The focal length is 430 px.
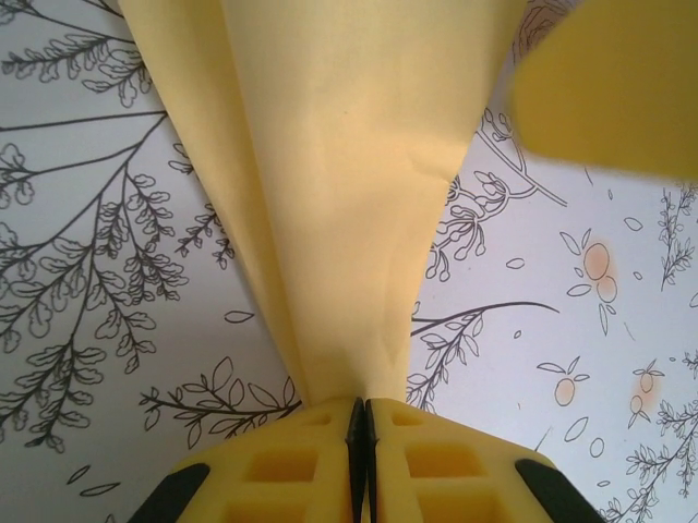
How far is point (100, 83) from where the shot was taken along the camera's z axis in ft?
0.254

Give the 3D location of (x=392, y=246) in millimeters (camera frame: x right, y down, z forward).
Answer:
(9, -4, 100)

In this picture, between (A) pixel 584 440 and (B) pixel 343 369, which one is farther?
(A) pixel 584 440

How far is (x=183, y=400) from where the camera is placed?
0.263 feet

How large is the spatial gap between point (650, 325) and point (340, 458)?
13.2cm

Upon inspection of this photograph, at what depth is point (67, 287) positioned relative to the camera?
73 millimetres

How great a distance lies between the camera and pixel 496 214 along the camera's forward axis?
0.117 metres

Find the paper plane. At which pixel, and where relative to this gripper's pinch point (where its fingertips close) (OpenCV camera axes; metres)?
(349,196), offset (-0.003, -0.049, 0.003)

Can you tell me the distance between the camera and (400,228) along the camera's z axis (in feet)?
0.333

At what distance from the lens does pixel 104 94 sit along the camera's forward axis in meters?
0.078

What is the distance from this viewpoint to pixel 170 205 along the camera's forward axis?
81 millimetres

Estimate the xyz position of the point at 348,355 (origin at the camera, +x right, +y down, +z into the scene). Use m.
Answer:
(-0.001, 0.021, 0.094)

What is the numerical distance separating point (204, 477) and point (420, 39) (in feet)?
0.349

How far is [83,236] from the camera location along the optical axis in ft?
0.246

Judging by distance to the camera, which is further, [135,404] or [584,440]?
[584,440]

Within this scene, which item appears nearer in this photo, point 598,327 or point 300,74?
point 300,74

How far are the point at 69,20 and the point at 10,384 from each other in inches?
2.54

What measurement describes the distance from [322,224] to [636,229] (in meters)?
0.116
